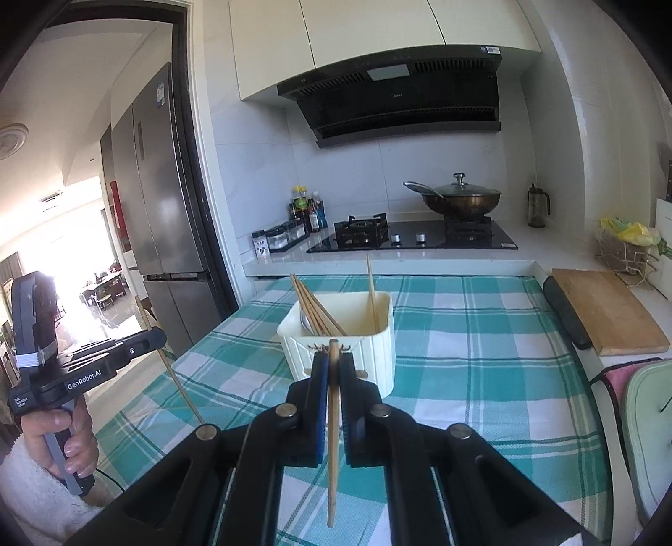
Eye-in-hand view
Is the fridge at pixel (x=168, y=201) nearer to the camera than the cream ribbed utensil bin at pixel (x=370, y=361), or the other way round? The cream ribbed utensil bin.
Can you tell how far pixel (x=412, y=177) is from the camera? 112.7 cm.
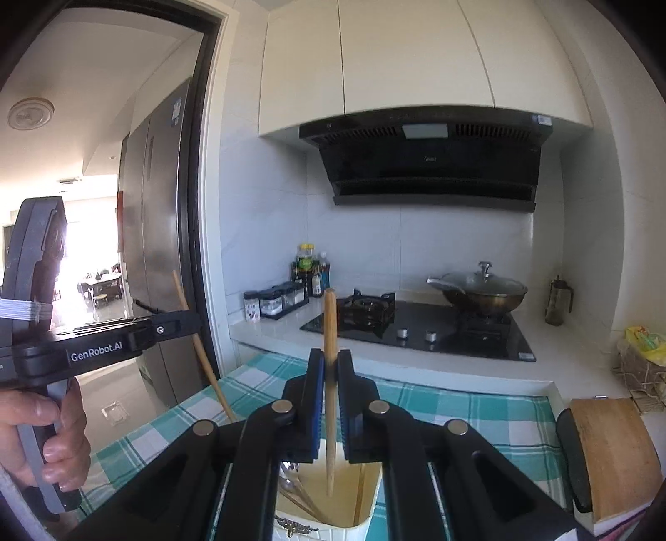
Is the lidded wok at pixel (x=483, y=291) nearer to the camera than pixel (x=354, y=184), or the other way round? The lidded wok at pixel (x=483, y=291).
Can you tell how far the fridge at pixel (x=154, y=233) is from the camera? 94.3 cm.
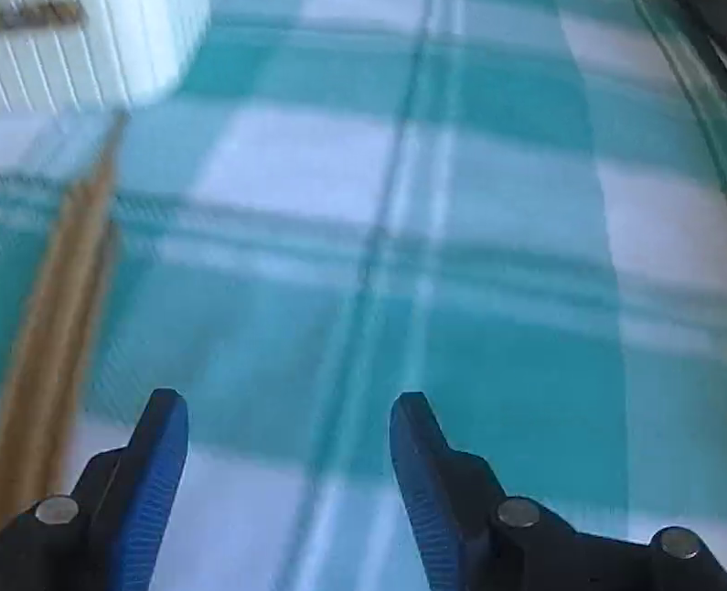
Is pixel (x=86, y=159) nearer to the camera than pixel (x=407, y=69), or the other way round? Pixel (x=86, y=159).
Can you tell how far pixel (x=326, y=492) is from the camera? 15.8 cm.
